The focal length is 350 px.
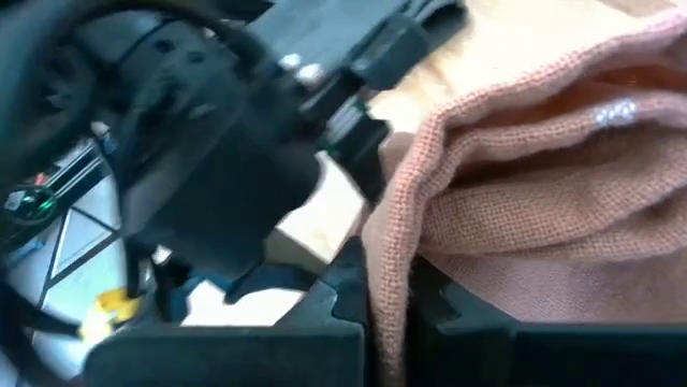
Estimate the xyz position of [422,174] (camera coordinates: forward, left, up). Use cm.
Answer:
(8.1, -1.9, 0.4)

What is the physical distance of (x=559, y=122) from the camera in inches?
3.76

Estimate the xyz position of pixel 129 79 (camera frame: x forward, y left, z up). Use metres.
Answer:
(0.119, 0.074, 0.039)

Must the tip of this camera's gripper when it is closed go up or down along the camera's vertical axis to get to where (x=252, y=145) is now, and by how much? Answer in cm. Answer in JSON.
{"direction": "up", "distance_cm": 3.1}

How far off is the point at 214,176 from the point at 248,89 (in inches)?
1.00

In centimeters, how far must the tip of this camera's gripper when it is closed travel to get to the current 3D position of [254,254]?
3.8

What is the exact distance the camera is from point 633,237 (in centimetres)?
10.8

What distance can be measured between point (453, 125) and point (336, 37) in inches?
9.35

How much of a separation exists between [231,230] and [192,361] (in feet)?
0.235

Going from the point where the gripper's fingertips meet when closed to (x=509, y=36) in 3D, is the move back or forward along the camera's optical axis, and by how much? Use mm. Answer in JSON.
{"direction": "forward", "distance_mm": 124}

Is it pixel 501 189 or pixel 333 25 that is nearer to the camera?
pixel 501 189

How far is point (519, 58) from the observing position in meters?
0.221

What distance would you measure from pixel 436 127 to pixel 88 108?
4.32 inches

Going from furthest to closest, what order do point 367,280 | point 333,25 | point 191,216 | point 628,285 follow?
point 333,25
point 628,285
point 191,216
point 367,280

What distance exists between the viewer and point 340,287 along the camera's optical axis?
7.0 centimetres

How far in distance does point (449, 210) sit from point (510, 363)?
6.8 cm

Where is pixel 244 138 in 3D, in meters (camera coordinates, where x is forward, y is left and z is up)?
(0.092, 0.026, 0.015)

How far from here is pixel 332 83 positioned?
0.167 metres

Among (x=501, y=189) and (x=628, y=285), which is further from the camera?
(x=628, y=285)

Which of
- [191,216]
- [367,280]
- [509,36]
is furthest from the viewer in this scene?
[509,36]

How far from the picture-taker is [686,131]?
0.102m

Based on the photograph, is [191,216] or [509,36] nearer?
[191,216]

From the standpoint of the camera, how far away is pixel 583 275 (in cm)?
12.5

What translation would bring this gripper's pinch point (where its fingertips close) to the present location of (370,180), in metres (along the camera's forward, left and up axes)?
(0.060, -0.003, 0.025)

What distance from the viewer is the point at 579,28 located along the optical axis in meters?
0.208

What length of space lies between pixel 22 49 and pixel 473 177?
0.135 metres

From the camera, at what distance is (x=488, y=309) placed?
63 mm
